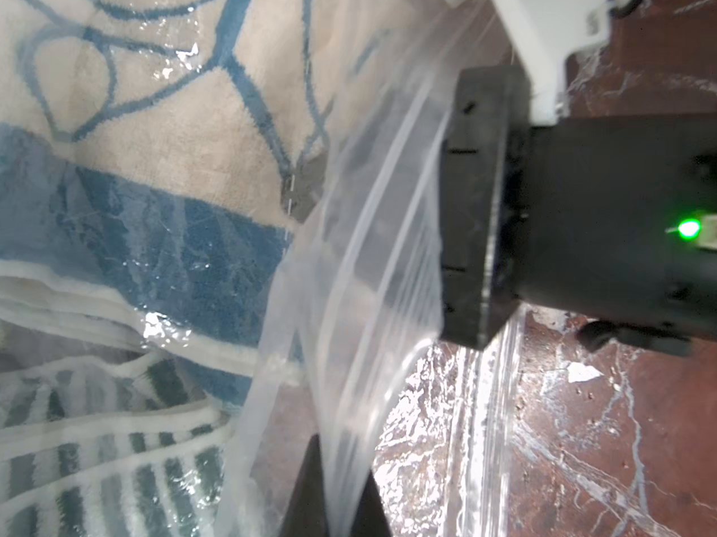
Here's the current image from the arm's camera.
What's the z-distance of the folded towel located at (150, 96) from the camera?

0.146 m

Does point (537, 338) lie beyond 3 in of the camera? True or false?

True

